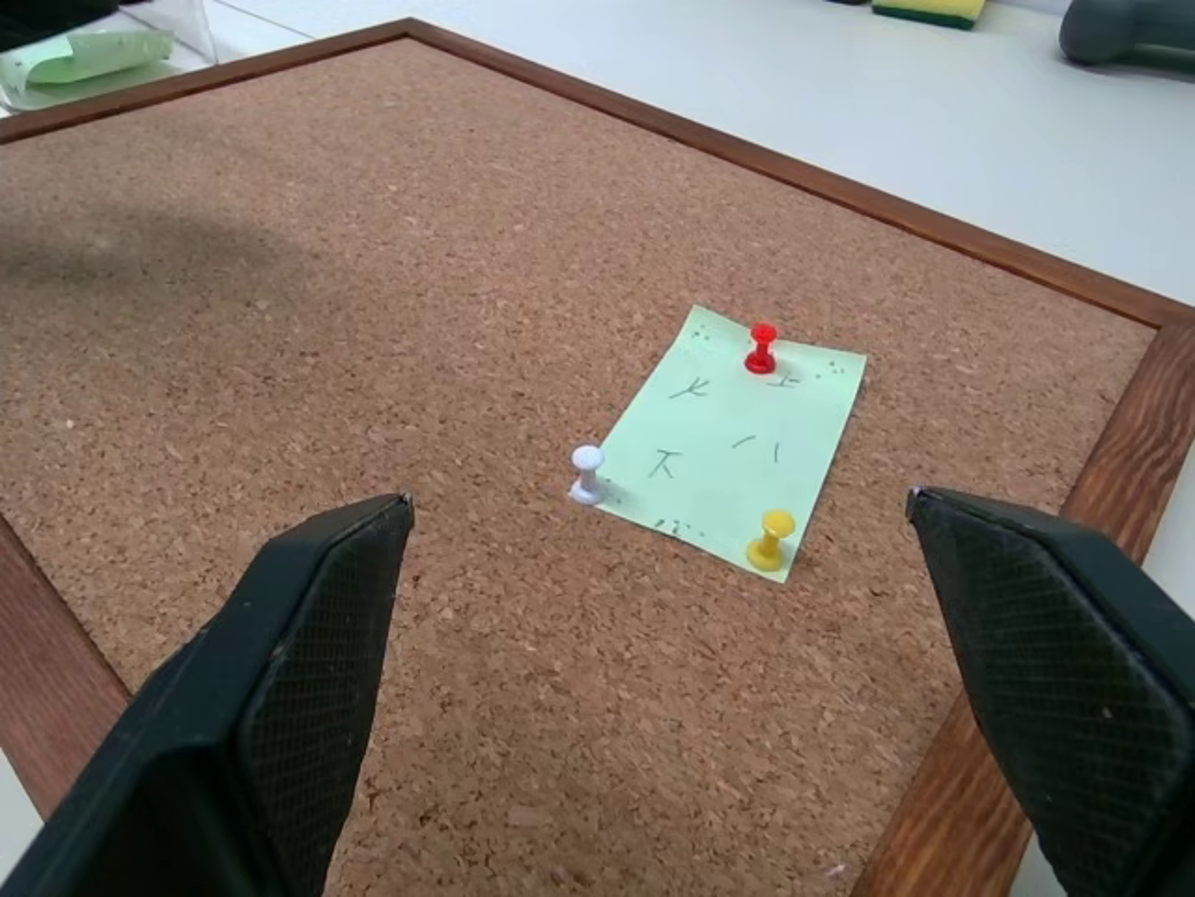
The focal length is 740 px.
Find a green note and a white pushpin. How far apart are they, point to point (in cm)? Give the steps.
Green note: pixel (719, 443), depth ~ 17.7 cm
White pushpin: pixel (587, 458), depth ~ 15.7 cm
Difference in the image plane ~ 3.2 cm
Depth difference = 17.7 - 15.7 = 2.0 cm
Distance = sqrt(difference in the image plane**2 + depth difference**2) = sqrt(3.2**2 + 2.0**2) = 3.8 cm
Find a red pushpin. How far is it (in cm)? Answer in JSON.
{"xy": [760, 363], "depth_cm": 19.9}
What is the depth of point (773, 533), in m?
0.145
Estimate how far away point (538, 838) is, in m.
0.115
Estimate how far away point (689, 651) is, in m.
0.139
